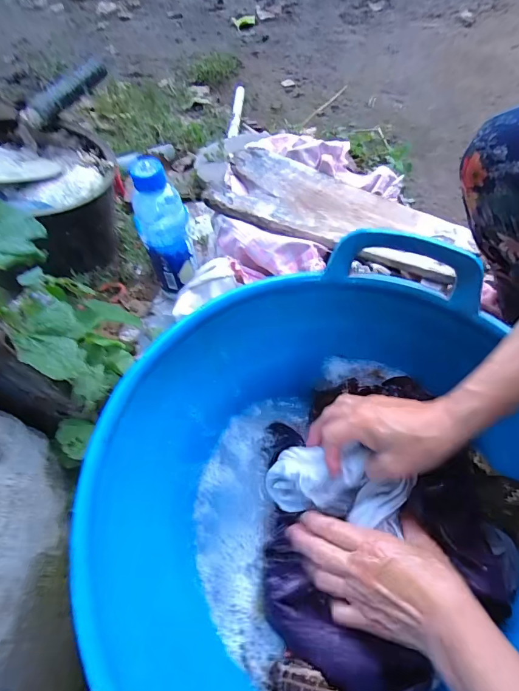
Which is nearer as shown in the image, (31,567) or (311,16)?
(31,567)

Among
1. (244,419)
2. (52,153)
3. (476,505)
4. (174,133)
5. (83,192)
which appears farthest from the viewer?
(174,133)

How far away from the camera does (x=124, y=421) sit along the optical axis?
1.026 ft

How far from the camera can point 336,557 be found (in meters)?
0.317

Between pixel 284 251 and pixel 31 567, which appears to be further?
pixel 284 251

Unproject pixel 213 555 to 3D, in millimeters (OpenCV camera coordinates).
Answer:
(-46, 212, 378)

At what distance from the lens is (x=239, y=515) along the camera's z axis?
0.396 metres

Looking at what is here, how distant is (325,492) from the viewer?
362mm

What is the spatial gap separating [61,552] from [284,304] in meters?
0.326

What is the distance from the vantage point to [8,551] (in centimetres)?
29.7

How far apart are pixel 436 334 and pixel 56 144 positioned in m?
0.615

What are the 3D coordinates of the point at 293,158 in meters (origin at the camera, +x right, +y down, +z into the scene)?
(0.059, -0.323, 0.649)

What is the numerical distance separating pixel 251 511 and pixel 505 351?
11.02 inches

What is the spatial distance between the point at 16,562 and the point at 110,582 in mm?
103

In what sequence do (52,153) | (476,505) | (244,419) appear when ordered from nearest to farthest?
(476,505)
(244,419)
(52,153)

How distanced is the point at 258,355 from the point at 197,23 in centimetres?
152.0

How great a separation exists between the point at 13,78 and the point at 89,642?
157.4cm

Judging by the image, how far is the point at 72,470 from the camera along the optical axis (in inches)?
15.64

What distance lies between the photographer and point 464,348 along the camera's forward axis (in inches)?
14.59

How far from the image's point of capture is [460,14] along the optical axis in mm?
1321

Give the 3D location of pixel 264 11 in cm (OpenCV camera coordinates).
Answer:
(1.9, -124.5, 140.2)

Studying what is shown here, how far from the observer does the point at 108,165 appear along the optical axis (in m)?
0.550

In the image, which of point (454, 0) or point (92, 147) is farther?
point (454, 0)
